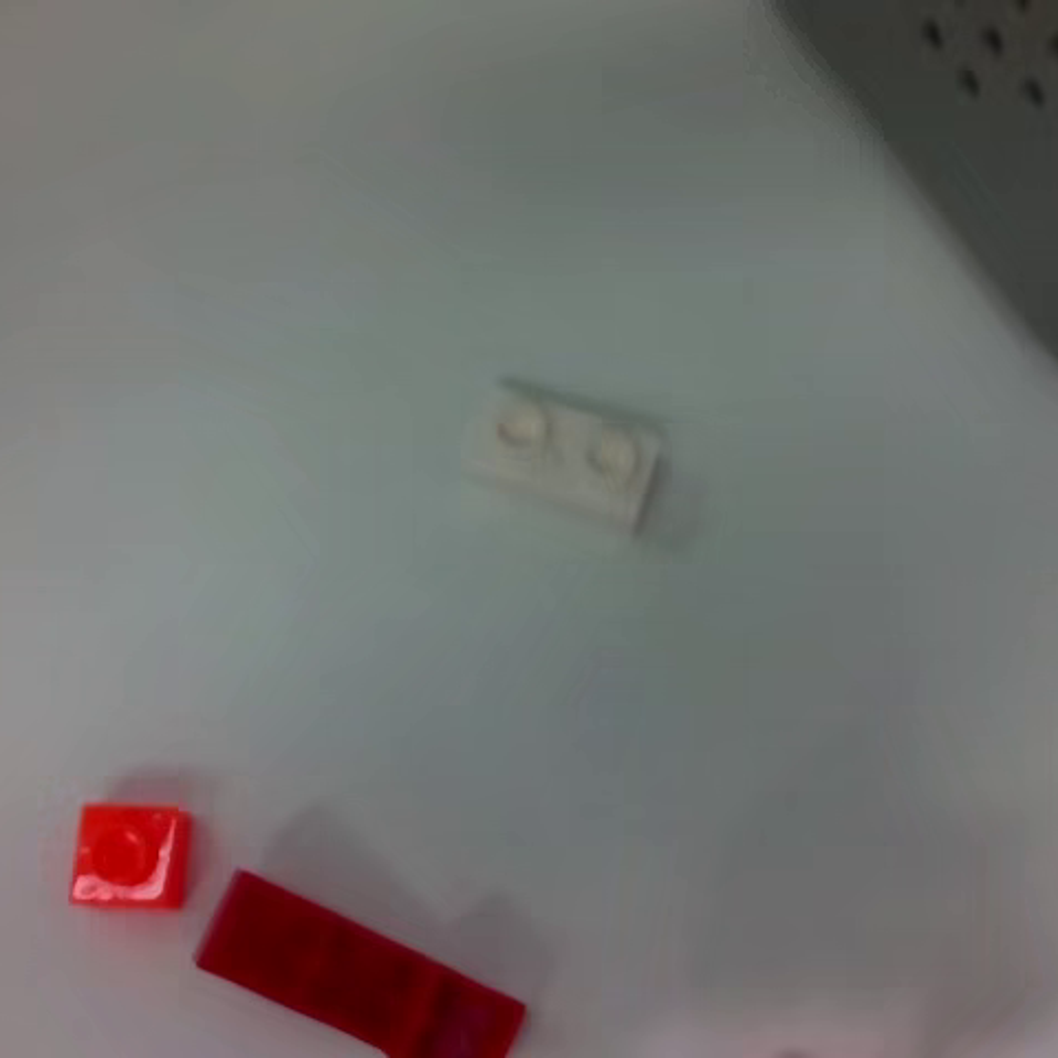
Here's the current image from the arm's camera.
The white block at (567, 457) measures 1.8 cm across.
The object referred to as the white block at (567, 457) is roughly 3.4 cm long.
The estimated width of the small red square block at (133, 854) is 1.8 cm.
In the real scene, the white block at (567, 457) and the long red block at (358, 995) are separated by 9.7 cm, point to point.
